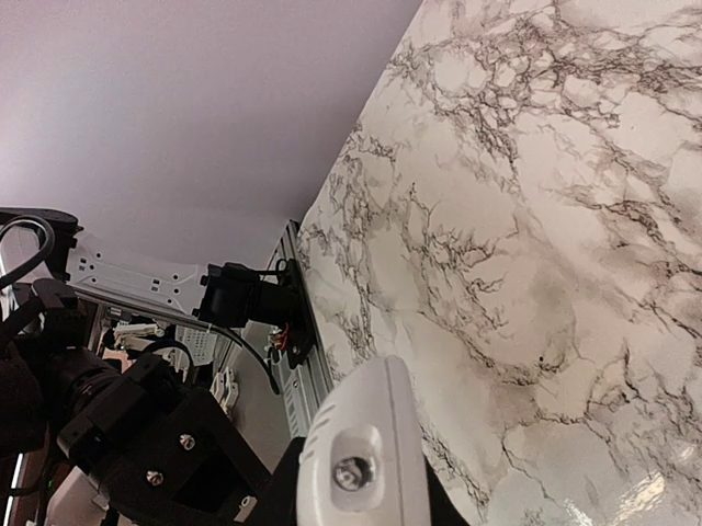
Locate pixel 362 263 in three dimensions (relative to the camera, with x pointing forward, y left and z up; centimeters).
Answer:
(43.6, -2.3, -0.4)

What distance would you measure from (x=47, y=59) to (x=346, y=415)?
0.723 metres

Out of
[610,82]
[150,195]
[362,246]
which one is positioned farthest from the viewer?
[150,195]

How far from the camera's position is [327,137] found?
0.643 metres

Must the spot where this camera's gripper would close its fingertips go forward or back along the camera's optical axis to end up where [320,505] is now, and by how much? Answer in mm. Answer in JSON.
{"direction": "back", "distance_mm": 48}

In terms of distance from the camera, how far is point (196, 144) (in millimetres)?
600

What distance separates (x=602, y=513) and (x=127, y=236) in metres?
0.792

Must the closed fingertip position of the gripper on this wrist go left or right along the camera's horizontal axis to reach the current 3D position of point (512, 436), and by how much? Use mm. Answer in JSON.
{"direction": "right", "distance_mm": 105}

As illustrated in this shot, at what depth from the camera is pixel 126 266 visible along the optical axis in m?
0.431

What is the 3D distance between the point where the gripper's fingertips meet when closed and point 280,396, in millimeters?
481

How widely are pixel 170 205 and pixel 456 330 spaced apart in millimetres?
578

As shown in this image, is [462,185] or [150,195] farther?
[150,195]

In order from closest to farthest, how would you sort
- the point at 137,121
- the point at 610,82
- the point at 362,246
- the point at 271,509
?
the point at 271,509 < the point at 610,82 < the point at 362,246 < the point at 137,121

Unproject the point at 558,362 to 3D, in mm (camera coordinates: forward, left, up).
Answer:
(193, -128, -60)

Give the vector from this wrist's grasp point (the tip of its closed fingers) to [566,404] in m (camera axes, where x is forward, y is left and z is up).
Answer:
(0.084, -0.125, -0.031)

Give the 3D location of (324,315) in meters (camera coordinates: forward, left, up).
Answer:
(0.487, 0.023, -0.071)

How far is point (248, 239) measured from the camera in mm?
734

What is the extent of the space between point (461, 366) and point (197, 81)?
1.849ft

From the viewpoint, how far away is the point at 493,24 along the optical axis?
12.77 inches

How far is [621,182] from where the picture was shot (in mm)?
181

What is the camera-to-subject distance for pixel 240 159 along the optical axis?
2.083 feet

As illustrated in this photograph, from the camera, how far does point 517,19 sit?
292 mm

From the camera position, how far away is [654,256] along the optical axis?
15.4 centimetres

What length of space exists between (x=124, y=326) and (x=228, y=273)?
986 mm

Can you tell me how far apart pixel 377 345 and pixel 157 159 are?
0.504 meters

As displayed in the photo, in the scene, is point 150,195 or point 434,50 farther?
point 150,195

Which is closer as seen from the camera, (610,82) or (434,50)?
(610,82)
